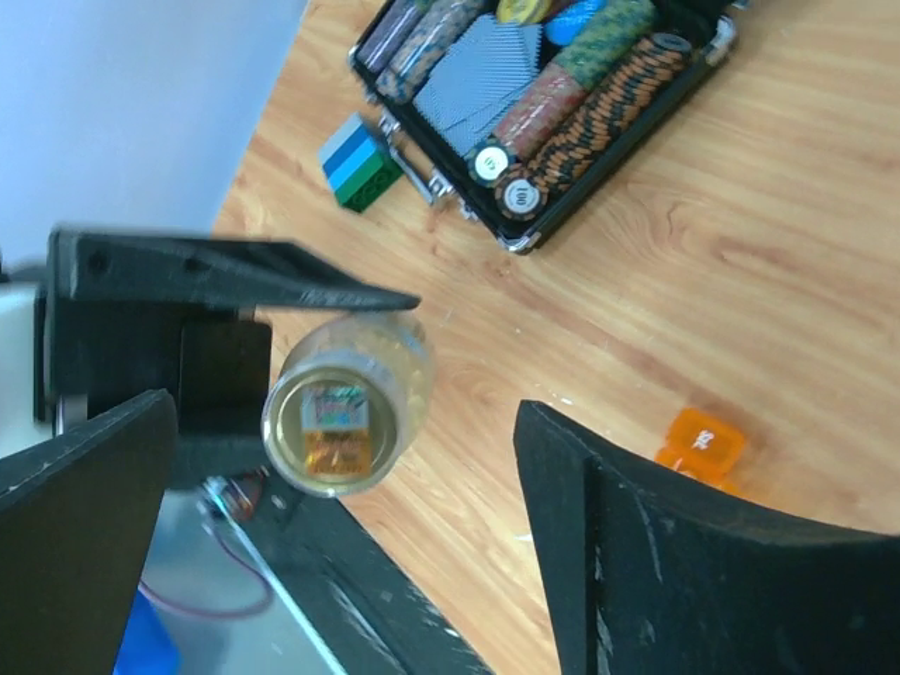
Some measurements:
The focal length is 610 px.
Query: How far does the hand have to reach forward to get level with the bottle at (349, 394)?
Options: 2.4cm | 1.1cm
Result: 1.1cm
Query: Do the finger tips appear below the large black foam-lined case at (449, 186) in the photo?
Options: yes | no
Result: yes
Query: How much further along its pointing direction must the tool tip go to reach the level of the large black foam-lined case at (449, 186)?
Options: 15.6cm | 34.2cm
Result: 34.2cm
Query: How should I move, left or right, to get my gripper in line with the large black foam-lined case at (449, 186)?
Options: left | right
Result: right
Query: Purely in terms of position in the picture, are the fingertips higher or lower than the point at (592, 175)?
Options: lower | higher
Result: lower
